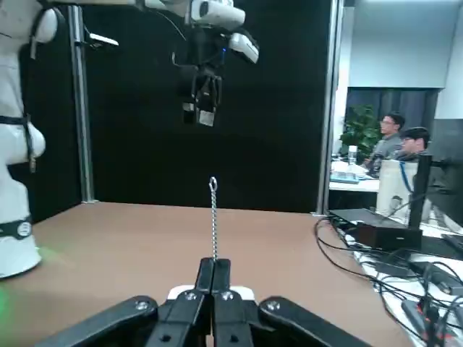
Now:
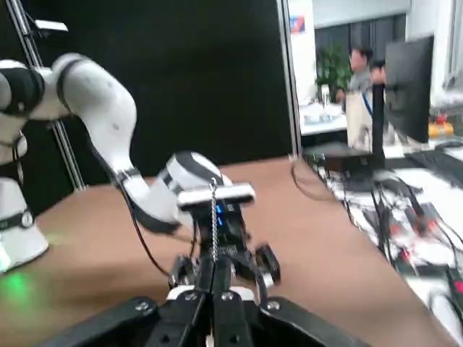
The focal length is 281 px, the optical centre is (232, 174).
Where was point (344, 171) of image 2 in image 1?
[378, 245]
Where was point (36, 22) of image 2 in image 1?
[91, 34]
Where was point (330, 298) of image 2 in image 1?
out of view
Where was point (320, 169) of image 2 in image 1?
[346, 233]
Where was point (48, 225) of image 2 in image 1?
[44, 237]
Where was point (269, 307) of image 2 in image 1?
on the gripper
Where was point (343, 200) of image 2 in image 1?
[375, 278]
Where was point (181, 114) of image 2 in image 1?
[209, 146]
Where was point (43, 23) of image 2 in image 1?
[96, 36]
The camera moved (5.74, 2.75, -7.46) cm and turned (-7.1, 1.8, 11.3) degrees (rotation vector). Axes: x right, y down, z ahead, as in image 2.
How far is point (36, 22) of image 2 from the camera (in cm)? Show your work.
In image 1: (91, 34)
Lens distortion: small
With the camera's turn undone = (91, 34) rotated by (7.1, -1.8, -11.3) degrees = (39, 20)
Shift in x = 39 - 36 = 3 px, too small to triangulate
Estimated depth ≈ 118.7 cm
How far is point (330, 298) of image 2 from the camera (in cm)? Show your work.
In image 1: out of view, so can't triangulate
Estimated depth ≈ 51.6 cm
